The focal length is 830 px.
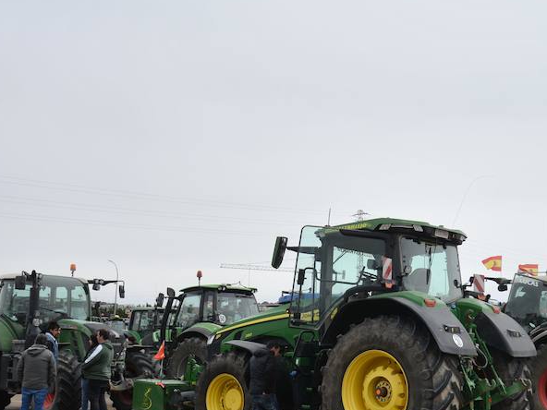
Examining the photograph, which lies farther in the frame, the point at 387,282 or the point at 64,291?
the point at 64,291

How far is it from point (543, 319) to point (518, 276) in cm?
89

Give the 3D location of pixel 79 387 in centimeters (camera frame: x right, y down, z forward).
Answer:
(-298, 286, 1338)

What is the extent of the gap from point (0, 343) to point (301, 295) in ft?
20.7

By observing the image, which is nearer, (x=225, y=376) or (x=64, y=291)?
(x=225, y=376)

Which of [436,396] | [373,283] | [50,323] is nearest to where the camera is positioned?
[436,396]

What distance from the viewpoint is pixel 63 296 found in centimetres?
1573

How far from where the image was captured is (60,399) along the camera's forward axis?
521 inches

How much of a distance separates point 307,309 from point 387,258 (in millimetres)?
1265

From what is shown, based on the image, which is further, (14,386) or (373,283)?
(14,386)

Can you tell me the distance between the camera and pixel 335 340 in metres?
10.0

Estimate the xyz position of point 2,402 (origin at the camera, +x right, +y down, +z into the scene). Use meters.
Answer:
(-4.51, 3.34, 14.64)

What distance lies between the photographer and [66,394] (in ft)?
43.4

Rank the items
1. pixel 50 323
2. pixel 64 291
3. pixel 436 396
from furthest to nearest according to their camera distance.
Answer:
pixel 64 291
pixel 50 323
pixel 436 396

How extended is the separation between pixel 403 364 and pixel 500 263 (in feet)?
19.3

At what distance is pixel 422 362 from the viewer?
849 cm

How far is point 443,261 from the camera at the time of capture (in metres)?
10.6

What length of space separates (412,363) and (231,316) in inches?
391

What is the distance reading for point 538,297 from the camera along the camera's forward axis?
47.1 ft

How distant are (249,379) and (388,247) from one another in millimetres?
2287

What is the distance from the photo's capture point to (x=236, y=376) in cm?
1055

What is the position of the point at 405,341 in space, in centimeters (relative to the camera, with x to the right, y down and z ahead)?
(141, 147, 873)

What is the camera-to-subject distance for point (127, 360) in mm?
14139
